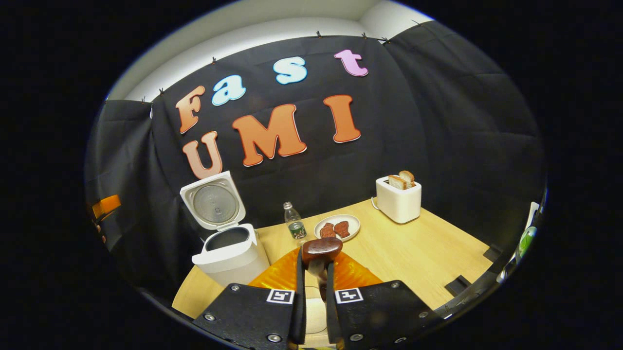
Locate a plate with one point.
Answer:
[353,221]

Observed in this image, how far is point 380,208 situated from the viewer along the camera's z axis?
2.216ft

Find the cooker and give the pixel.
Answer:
(233, 257)

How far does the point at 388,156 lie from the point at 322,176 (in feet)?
1.403

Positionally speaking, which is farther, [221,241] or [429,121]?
[429,121]

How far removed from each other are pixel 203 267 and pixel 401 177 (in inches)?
30.35

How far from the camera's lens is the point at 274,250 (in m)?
0.596

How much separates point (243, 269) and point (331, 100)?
3.066ft

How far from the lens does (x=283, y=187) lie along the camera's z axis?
0.853 meters

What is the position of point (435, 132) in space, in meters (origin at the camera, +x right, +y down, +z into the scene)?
(0.764, -0.327, 0.708)

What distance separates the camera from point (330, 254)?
0.090m

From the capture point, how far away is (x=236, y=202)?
563mm

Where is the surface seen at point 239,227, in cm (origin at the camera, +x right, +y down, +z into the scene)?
(-29.9, 22.7, 55.3)

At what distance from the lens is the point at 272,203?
87.1 cm

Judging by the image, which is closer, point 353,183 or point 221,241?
point 221,241

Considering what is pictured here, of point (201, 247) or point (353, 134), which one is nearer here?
point (353, 134)

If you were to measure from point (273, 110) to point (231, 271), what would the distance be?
32.72 inches

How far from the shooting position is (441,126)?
650mm

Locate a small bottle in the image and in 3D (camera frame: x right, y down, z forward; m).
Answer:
(293, 221), at (-0.073, 0.179, 0.549)

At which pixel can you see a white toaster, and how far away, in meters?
[399, 199], 0.499 meters

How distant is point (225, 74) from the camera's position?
657 millimetres

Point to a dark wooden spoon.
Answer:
[321, 249]
